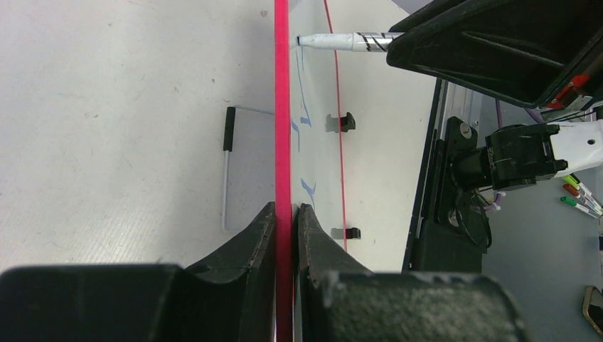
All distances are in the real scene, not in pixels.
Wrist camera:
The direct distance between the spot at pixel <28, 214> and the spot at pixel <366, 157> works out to thirty-nine centimetres.
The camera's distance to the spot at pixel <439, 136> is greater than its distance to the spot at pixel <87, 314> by fifty centimetres.
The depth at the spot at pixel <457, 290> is three centimetres.
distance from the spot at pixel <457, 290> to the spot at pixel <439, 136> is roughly fifty-five centimetres
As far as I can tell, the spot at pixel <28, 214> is twenty-seven centimetres from the camera.
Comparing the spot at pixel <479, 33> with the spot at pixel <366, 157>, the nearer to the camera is the spot at pixel <479, 33>.
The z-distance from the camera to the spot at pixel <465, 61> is sixteen centimetres.
